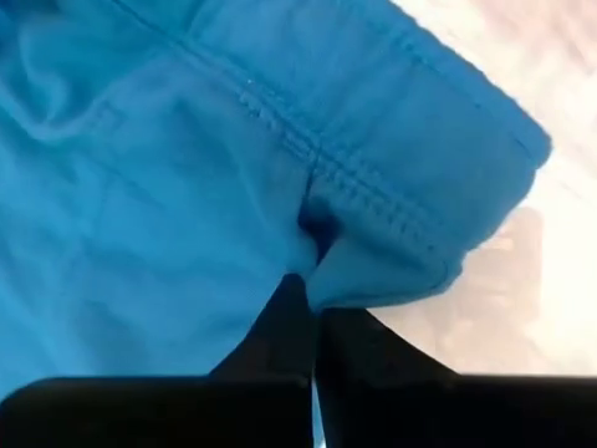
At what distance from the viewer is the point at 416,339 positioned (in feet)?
0.429

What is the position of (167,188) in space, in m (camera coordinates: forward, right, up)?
(0.123, -0.041, 0.011)

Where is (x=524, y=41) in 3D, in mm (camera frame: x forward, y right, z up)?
(116, 62, 51)

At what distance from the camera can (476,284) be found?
0.415 feet

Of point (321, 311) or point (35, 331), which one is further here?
point (35, 331)

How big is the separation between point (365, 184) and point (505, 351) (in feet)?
0.229

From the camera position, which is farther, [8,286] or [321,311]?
[8,286]

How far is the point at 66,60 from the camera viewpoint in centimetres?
12.4

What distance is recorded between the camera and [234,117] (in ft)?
0.387

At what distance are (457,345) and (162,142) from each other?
112 millimetres

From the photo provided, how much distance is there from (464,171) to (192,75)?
0.083 metres

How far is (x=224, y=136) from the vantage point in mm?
119

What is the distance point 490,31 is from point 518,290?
0.248 feet

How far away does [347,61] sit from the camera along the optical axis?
0.113 m

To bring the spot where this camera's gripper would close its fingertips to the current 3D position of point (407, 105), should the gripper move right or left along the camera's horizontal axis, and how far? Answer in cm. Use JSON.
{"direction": "right", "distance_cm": 2.8}

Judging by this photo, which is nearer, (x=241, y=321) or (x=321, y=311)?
(x=321, y=311)

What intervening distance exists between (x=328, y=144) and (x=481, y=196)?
45mm

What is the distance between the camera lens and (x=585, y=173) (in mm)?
119

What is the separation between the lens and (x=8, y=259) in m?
0.137

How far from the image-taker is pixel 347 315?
0.080m

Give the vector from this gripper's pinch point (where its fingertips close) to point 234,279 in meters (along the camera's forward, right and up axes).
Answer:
(0.013, -0.022, 0.002)

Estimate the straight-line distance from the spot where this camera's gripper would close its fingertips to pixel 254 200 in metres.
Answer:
0.031

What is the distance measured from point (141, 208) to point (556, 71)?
127mm

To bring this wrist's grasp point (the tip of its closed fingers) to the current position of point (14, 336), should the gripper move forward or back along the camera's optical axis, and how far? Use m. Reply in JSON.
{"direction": "forward", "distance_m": 0.033}

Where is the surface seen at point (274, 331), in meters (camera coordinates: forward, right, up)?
(0.072, -0.004, -0.019)
